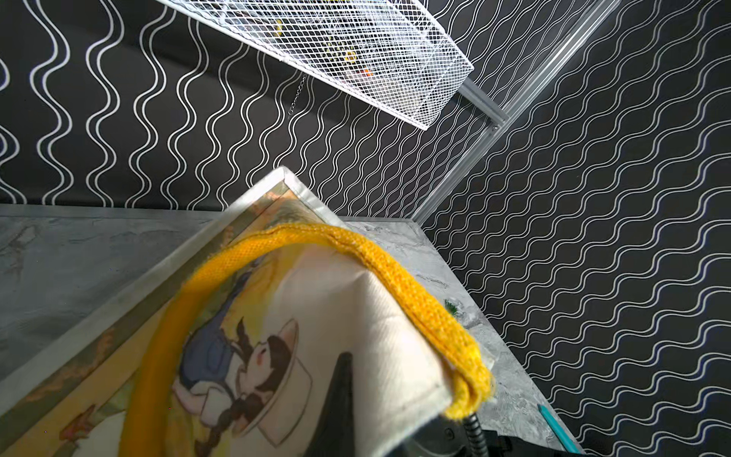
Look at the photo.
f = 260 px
Operator: Can you tell me whether the spot at <145, 68> or the spot at <406, 192> is closer to the camera?
Robot: Between the spot at <406, 192> and the spot at <145, 68>, the nearer to the camera turns out to be the spot at <145, 68>.
Operator: Looking at this photo, what's the depth of the spot at <101, 218>, in cm?
Robot: The camera is separated from the spot at <101, 218> by 34.6cm.
Operator: Which one is more distant from the lens: the spot at <488, 213> or the spot at <610, 169>?
Robot: Comparing the spot at <488, 213> with the spot at <610, 169>, the object at greater depth is the spot at <488, 213>.
